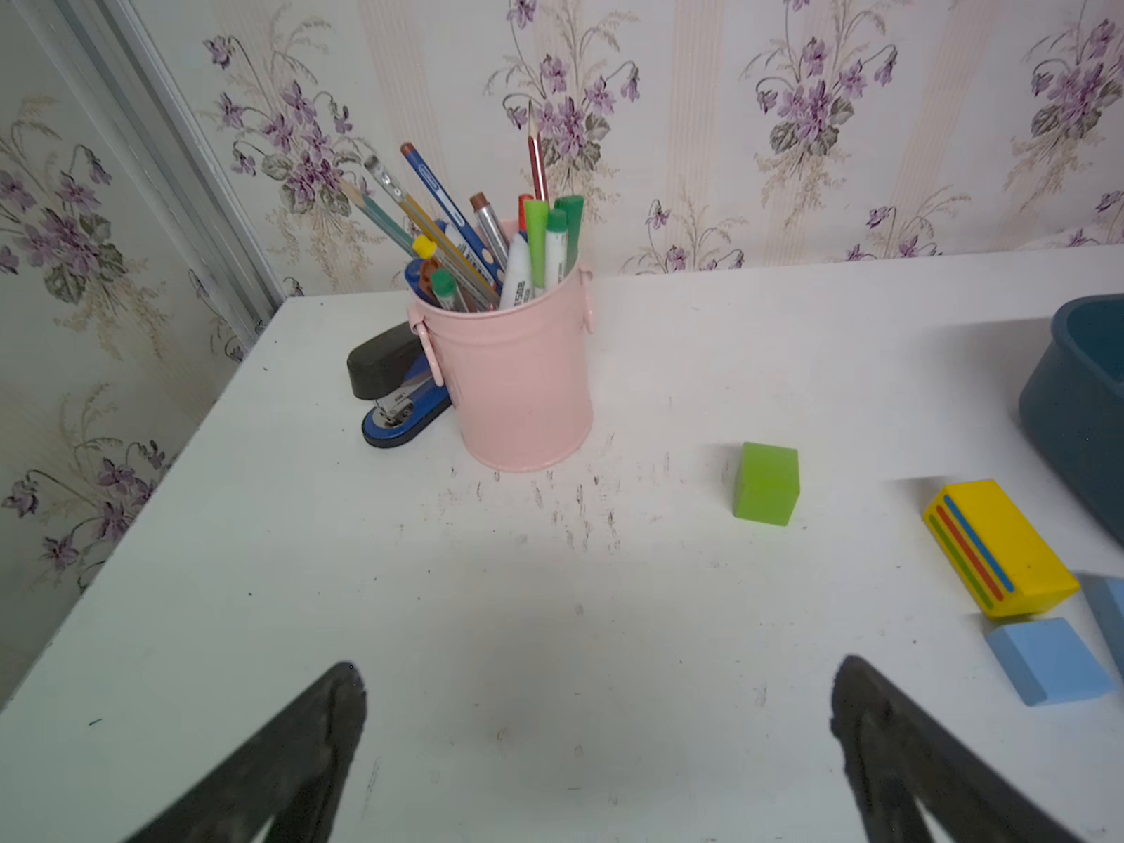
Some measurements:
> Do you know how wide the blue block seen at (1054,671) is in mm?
34 mm.
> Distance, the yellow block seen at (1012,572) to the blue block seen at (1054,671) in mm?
38 mm.
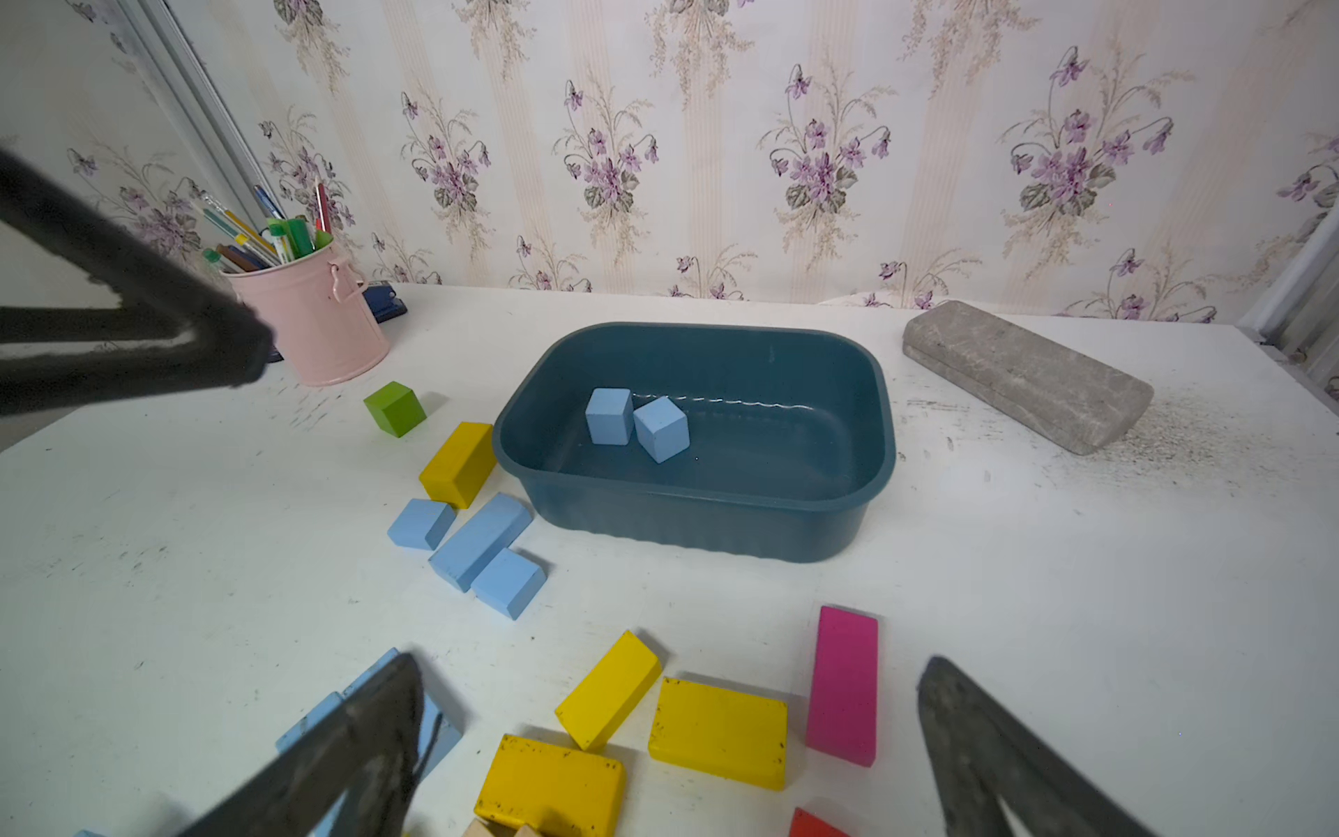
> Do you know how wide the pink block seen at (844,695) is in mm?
30 mm.
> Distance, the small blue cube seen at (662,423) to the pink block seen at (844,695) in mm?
197 mm.
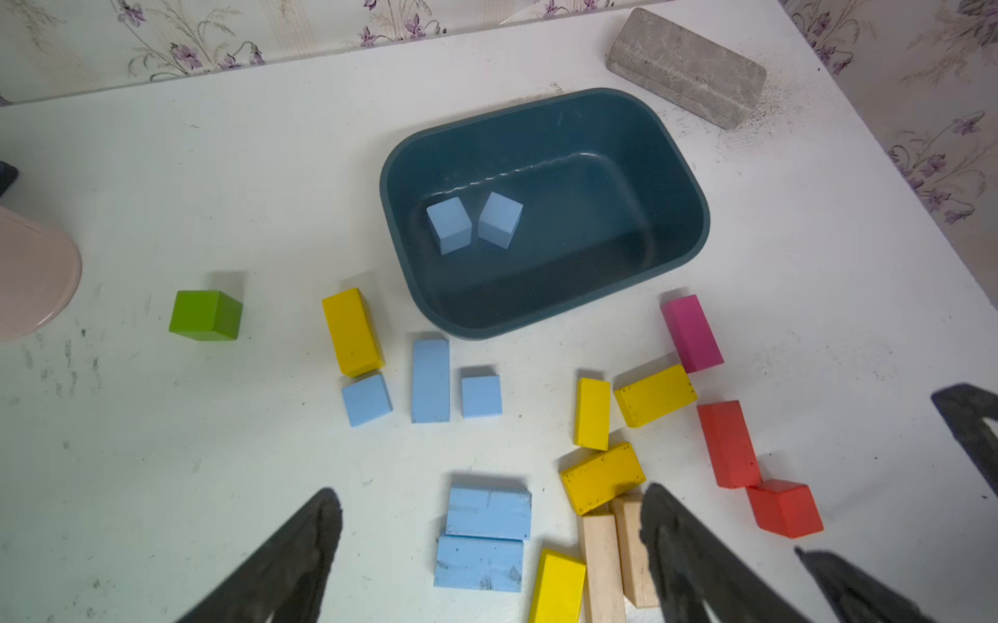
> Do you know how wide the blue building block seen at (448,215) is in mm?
33 mm.
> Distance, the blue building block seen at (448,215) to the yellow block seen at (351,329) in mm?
116 mm.
